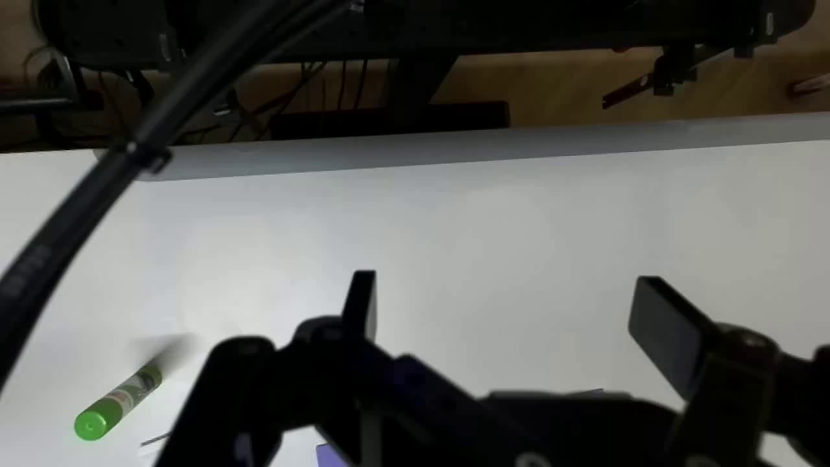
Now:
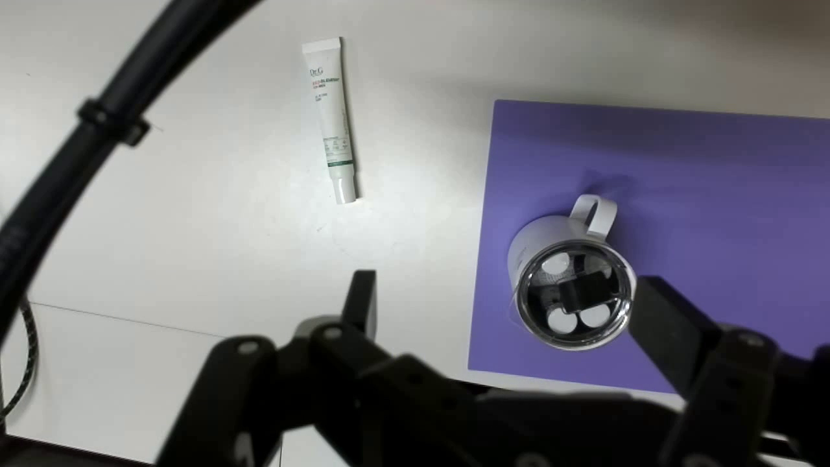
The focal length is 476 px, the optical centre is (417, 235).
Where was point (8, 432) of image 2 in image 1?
out of view
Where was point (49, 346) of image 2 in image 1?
out of view
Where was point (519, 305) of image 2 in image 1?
out of view
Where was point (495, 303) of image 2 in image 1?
out of view
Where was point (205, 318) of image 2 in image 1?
out of view
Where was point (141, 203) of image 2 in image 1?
out of view
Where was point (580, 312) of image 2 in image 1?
out of view
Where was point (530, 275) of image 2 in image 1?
out of view
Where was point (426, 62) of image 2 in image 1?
hidden
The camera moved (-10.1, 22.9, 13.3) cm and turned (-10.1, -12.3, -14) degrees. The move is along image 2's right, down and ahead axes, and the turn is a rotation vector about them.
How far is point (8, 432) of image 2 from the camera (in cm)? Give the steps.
In image 1: out of view, so can't triangulate
Depth by eye: about 55.8 cm
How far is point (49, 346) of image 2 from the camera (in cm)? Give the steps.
In image 1: out of view, so can't triangulate
Depth by eye: about 52.4 cm
